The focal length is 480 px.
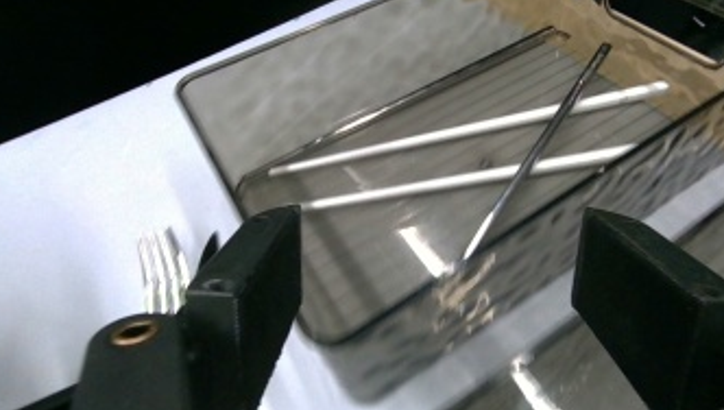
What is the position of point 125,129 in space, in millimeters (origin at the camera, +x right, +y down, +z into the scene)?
(-162, -52, 336)

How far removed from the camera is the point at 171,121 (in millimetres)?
334

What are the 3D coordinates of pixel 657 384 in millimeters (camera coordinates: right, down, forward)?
(47, 29, 72)

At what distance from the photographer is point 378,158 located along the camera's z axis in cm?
28.1

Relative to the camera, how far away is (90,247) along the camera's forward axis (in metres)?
0.276

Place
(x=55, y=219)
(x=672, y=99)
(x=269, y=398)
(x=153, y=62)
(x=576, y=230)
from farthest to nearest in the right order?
1. (x=153, y=62)
2. (x=55, y=219)
3. (x=672, y=99)
4. (x=269, y=398)
5. (x=576, y=230)

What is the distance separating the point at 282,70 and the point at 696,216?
0.224 m

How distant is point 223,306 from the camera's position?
69 mm

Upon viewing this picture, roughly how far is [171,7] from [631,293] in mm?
437

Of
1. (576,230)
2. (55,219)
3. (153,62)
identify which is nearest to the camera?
(576,230)

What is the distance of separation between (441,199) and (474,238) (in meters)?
0.031

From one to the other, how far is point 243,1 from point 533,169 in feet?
1.053

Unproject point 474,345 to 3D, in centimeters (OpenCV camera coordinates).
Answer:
(5.0, 6.3, 20.8)

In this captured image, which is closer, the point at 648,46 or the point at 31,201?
the point at 648,46

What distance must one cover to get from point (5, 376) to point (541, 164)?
0.954ft

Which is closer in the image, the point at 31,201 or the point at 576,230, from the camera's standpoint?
the point at 576,230

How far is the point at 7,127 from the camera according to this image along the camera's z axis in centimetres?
38.8

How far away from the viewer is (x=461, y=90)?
31.1cm

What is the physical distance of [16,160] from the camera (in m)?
0.331

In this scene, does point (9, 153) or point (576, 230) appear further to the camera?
point (9, 153)

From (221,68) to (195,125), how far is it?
0.039m

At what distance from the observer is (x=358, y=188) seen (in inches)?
10.64

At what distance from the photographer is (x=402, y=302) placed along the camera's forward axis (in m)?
0.144
